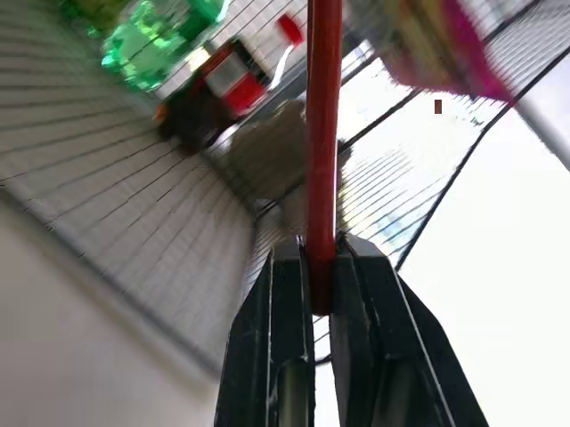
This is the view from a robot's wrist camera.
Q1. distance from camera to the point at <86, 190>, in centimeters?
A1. 18.7 cm

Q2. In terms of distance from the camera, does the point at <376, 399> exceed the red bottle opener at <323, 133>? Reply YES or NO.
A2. NO

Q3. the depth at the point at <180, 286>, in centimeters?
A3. 20.0 cm

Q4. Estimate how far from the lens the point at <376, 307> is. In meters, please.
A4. 0.067 m

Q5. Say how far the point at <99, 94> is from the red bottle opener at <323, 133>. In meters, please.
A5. 0.259 m

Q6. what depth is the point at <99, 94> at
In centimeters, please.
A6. 27.9 cm

